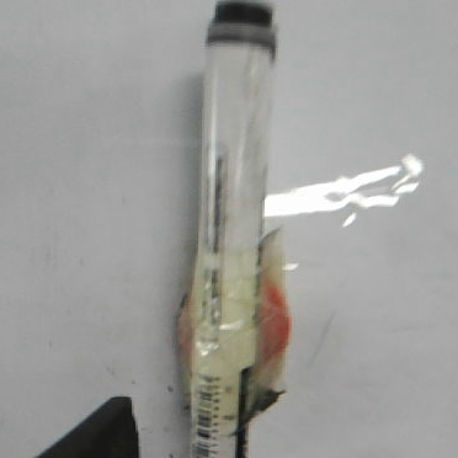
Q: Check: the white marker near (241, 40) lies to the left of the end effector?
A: Yes.
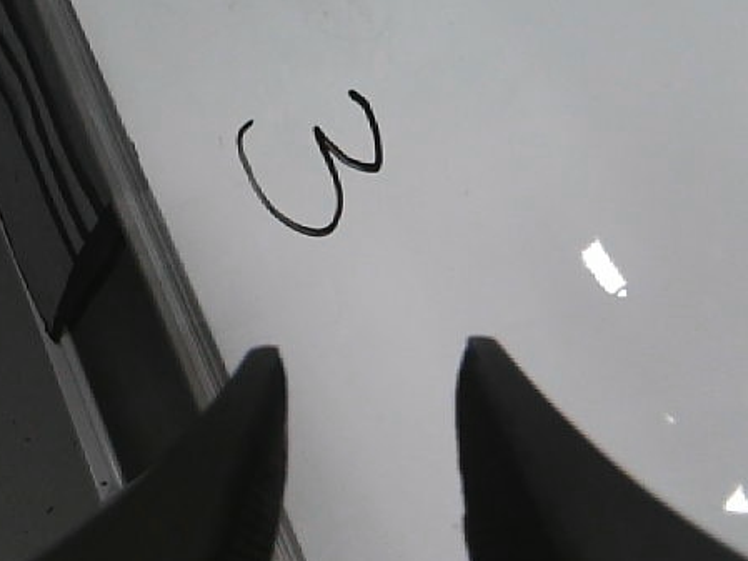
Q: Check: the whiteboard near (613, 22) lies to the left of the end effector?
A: No.
